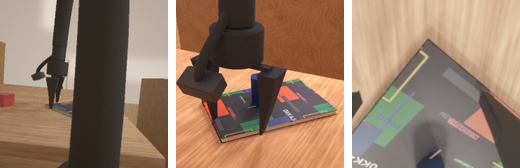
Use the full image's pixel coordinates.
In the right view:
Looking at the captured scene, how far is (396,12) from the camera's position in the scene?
0.094m

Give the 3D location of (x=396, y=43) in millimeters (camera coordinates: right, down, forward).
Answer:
(-27, -27, 103)

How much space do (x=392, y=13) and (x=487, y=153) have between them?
14.5cm

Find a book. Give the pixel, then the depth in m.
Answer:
(425, 120), 0.124 m

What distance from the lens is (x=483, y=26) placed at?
0.100m

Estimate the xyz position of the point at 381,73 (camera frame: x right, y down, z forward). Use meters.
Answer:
(-0.040, -0.008, 0.112)

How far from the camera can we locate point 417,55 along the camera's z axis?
9.8 cm

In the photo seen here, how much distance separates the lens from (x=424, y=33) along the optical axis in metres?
0.101

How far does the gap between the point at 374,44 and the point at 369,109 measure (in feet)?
0.183

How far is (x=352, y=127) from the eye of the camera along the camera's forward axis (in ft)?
0.445

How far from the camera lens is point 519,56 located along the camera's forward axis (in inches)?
4.41

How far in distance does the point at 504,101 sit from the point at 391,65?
9.7 centimetres

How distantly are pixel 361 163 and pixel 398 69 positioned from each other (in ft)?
0.338

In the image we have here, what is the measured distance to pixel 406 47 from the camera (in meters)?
0.104

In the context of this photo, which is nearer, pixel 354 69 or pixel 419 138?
pixel 354 69

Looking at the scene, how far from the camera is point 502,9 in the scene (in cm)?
9.6
